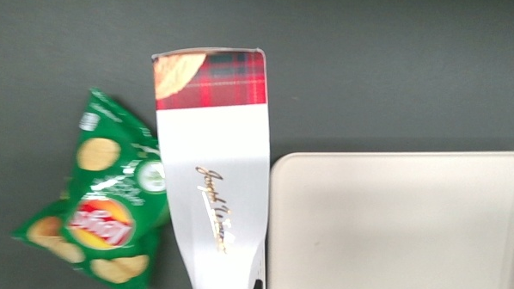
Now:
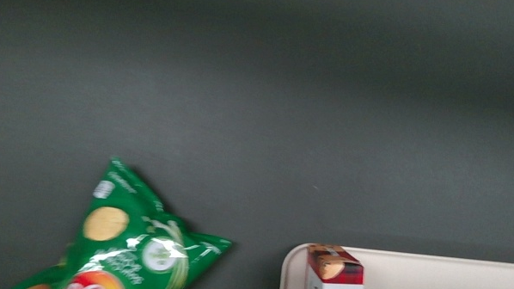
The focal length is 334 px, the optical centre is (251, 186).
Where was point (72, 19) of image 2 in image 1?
out of view
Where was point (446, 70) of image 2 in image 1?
out of view
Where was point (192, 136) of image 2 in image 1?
hidden
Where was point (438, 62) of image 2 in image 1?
out of view
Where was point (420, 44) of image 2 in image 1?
out of view
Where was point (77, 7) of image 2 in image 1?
out of view
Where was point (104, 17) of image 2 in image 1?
out of view
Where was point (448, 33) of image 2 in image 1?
out of view
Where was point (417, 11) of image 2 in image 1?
out of view
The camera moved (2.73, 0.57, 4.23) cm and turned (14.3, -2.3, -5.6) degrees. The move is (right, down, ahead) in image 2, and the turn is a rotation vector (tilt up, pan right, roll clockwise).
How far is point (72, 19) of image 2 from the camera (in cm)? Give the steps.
Match in image 1: out of view, so can't triangulate
Estimated depth ~ 38.9 cm
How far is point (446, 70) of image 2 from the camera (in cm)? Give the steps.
Match in image 1: out of view, so can't triangulate
Estimated depth ~ 40.8 cm
